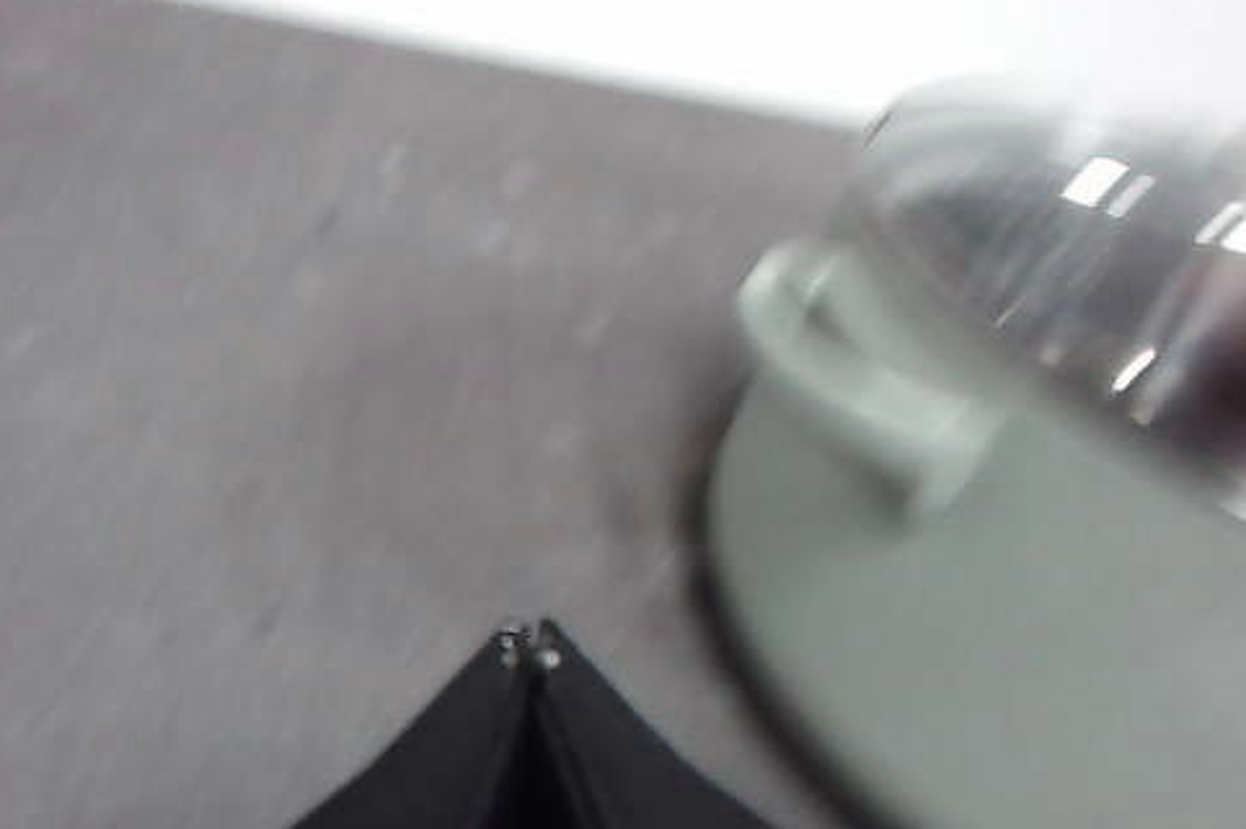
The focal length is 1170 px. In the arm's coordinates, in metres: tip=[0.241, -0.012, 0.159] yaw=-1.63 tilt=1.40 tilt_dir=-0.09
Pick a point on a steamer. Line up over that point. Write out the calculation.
Steamer: at (1027, 654)
Where the gripper would land: below the picture
Offset right in the picture ≈ 0.122 m
Offset up in the picture ≈ 0.091 m
Picture right, in the arm's axes = (cos(yaw), sin(yaw)) = (cos(-1.63), sin(-1.63)) = (-0.059, -0.998)
Picture up, in the arm's axes = (-sin(yaw), cos(yaw)) = (0.998, -0.059)
Move = offset right × picture right + offset up × picture up = 0.122 × (-0.059, -0.998) + 0.091 × (0.998, -0.059) = (0.084, -0.127) m
Goal = tip + move = (0.241, -0.012) + (0.084, -0.127) = (0.325, -0.139) m
Distance to move = √(0.084² + (-0.127)²) = 0.152 m
Lined up to begin with (within 0.02 m)? 0.152 ≥ 0.02, so no
